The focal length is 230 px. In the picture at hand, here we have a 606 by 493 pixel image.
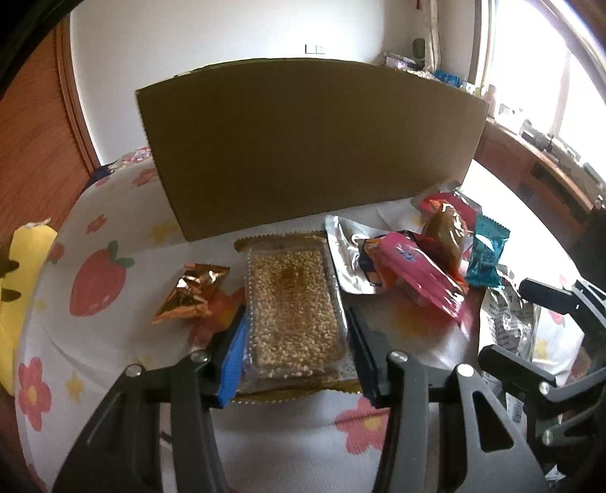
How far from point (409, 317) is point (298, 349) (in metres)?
0.076

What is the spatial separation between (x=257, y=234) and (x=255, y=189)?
0.119 feet

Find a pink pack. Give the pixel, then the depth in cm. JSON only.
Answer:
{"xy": [417, 273], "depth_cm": 12.1}

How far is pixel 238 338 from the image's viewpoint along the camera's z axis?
0.091 meters

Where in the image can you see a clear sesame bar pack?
(294,307)

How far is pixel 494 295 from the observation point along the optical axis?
12.8 cm

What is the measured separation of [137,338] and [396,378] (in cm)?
14.7

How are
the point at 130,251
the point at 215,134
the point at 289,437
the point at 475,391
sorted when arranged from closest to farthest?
the point at 475,391 → the point at 289,437 → the point at 215,134 → the point at 130,251

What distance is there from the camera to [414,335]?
0.405ft

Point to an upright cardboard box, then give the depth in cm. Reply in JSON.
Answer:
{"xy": [303, 152], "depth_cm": 14.5}

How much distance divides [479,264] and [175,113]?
220mm

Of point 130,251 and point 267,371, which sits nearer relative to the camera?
point 267,371

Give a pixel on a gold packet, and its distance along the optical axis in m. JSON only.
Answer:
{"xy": [191, 294], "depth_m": 0.118}

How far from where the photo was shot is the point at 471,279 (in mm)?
133

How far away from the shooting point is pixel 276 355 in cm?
9.8

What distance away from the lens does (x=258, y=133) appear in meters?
0.125

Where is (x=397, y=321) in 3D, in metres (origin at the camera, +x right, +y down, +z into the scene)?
(0.059, 0.042, 0.131)

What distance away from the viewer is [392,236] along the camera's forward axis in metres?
0.137

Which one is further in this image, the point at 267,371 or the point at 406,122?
the point at 406,122

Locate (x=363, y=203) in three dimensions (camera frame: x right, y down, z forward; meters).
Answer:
(0.056, -0.044, 0.202)

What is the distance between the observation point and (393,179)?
0.623 ft
